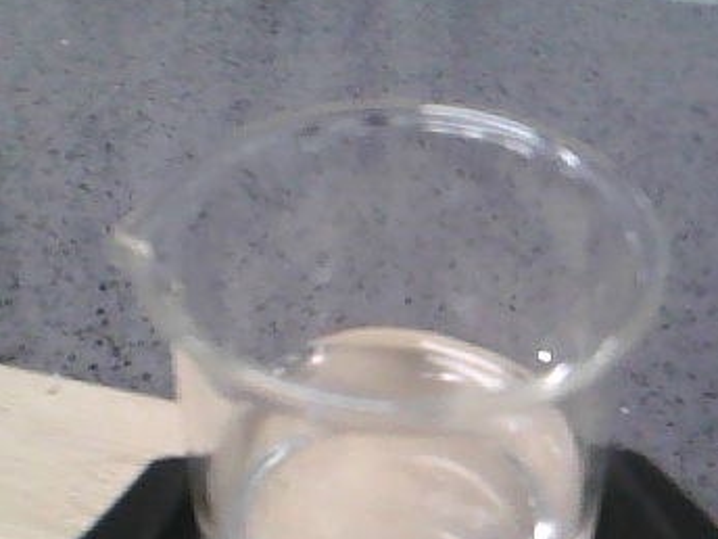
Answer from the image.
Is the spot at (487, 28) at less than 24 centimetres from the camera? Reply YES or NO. NO
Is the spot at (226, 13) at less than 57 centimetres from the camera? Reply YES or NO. YES
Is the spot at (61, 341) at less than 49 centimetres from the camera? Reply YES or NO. YES
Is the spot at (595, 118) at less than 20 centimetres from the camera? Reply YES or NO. NO
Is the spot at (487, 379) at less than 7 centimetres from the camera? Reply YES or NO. NO
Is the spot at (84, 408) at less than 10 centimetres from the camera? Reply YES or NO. NO
